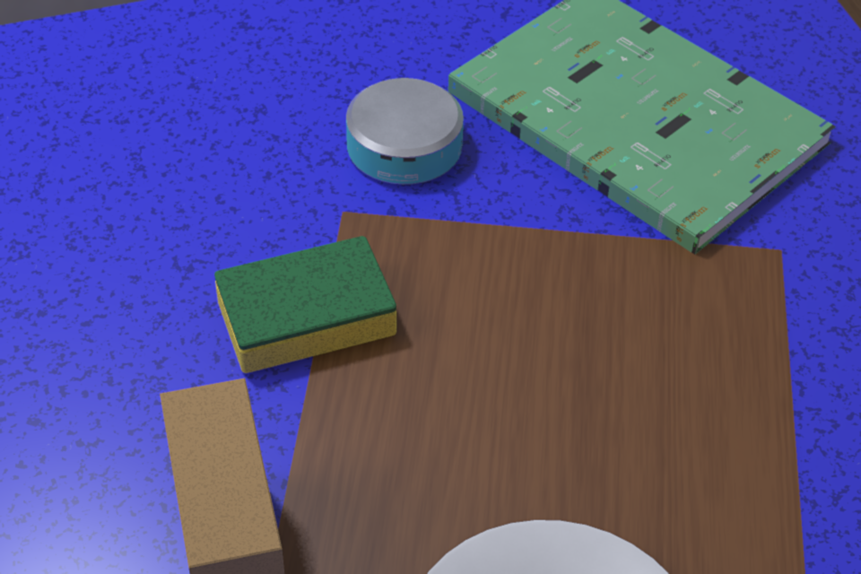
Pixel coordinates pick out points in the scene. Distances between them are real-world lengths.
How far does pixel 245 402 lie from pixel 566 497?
0.209 metres

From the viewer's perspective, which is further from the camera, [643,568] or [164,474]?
[164,474]

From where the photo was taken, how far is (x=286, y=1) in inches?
48.36

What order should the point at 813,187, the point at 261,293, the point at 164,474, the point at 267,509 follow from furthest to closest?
1. the point at 813,187
2. the point at 261,293
3. the point at 164,474
4. the point at 267,509

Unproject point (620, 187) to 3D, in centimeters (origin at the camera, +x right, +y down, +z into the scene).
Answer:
(13.4, -7.0, 106.5)

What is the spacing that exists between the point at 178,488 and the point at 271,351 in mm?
179

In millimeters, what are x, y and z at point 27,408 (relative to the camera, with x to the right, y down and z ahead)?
(-254, 76, 946)

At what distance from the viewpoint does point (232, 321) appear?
95.6 cm

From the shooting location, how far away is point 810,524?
899 mm

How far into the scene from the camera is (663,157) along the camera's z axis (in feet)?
3.562

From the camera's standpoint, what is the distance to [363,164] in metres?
1.083

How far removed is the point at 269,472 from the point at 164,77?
0.383m

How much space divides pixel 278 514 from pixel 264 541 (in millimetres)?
124

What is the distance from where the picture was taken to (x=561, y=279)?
40.43 inches

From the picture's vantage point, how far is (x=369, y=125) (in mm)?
1077

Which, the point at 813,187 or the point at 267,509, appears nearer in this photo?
the point at 267,509

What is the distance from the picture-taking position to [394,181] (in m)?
1.080
